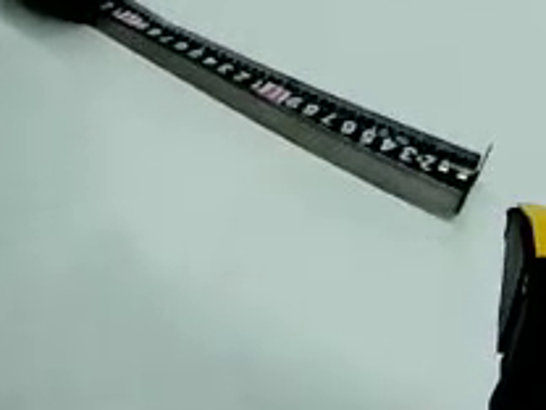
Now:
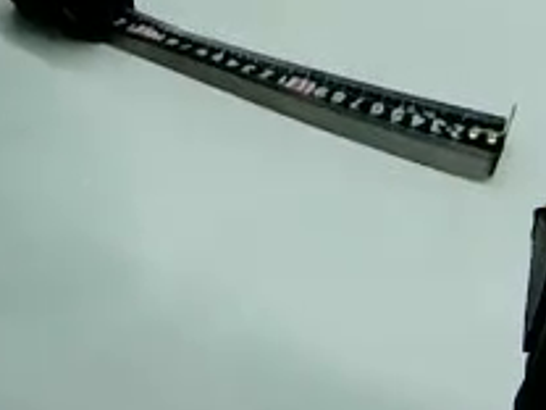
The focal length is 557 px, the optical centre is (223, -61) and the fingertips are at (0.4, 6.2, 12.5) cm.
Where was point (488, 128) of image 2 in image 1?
[461, 163]
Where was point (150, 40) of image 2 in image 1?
[133, 28]
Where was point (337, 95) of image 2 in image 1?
[310, 108]
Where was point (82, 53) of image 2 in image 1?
[65, 33]
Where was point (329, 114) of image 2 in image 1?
[300, 126]
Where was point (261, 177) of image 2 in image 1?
[221, 182]
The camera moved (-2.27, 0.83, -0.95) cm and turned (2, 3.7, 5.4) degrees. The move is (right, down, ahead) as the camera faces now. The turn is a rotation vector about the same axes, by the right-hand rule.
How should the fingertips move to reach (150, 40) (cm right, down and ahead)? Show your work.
In image 1: (133, 28)
Lens distortion: small
With the camera's turn undone = (133, 28) rotated by (-2, -3.7, -5.4) degrees = (105, 59)
Disparity in x = 105 - 150 = -45 px
Pixels from centre = 105 - 223 = -118 px
Depth = (focal length * move right - pixels from centre * move ahead) / disparity = (557 * (-2.27) - (-118) * (-0.95)) / (-45) = (-1264.39 - 112.1) / (-45) = -1376.49 / (-45) = 30.6 cm
Right of the camera = (x - centre x) * depth / focal length = (150 - 223) * 30.6 / 557 = -4.0 cm
Down from the camera = (y - centre y) * depth / focal length = (40 - (-61)) * 30.6 / 557 = 5.5 cm
From the fingertips = (right, down, depth) - fingertips = (-4.0, 5.5, 30.6) - (0.4, 6.2, 12.5) = (-4.4, -0.7, 18.1) cm
Between the fingers? no
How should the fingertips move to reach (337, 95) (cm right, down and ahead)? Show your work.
In image 1: (310, 108)
Lens distortion: small
With the camera's turn undone = (310, 108) rotated by (-2, -3.7, -5.4) degrees = (291, 121)
Disparity in x = 291 - 337 = -46 px
Pixels from centre = 291 - 223 = 68 px
Depth = (focal length * move right - pixels from centre * move ahead) / disparity = (557 * (-2.27) - 68 * (-0.95)) / (-46) = (-1264.39 - (-64.6)) / (-46) = -1199.79 / (-46) = 26.1 cm
Right of the camera ≈ 5.6 cm
Down from the camera ≈ 7.6 cm
From the fingertips = (right, down, depth) - fingertips = (5.6, 7.6, 26.1) - (0.4, 6.2, 12.5) = (5.2, 1.4, 13.6) cm
Between the fingers? no
